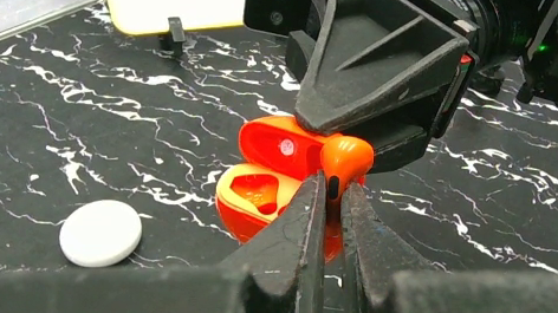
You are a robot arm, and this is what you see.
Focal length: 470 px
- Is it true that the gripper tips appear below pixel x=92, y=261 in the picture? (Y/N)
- N.
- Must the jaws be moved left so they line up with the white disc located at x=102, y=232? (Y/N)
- Y
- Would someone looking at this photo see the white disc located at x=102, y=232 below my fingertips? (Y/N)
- Y.
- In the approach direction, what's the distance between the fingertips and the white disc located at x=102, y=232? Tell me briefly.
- 6.4 cm ahead.
